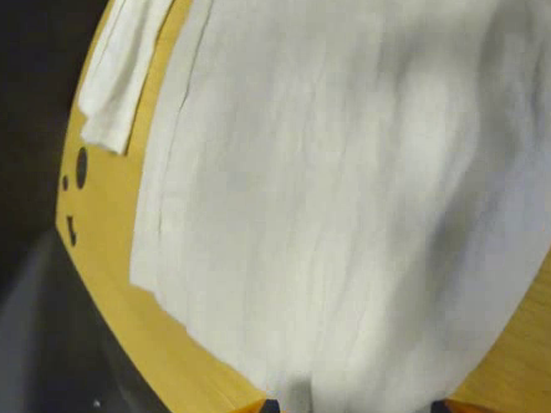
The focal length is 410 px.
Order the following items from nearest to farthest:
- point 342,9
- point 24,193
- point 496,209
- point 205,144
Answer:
point 496,209
point 342,9
point 205,144
point 24,193

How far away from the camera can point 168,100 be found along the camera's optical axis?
0.874 ft

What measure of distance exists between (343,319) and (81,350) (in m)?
0.588

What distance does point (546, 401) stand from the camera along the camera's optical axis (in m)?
0.091

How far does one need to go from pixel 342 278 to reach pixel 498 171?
0.075 metres

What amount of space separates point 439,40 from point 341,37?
0.051 m

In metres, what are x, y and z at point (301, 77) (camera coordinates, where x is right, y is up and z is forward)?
(0.010, 0.068, 0.176)

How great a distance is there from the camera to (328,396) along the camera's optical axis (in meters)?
0.151

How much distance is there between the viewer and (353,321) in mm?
144

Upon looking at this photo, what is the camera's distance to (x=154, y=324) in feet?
0.928

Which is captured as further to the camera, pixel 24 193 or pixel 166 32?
pixel 24 193

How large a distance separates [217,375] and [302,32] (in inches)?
8.72

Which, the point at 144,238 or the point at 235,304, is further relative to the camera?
the point at 144,238

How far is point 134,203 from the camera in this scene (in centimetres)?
31.1

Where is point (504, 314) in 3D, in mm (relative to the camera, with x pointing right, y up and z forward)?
(71, -39, 106)

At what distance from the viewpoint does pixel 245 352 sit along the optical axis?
19.9 centimetres

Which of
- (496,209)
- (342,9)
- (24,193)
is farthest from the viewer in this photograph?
(24,193)

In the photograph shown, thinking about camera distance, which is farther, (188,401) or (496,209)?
(188,401)

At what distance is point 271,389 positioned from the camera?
0.182 m

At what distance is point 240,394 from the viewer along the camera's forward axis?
8.09 inches

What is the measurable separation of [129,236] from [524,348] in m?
0.294

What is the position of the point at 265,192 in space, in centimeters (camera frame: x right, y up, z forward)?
(-0.5, 0.8, 18.9)

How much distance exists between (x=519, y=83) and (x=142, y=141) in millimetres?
277
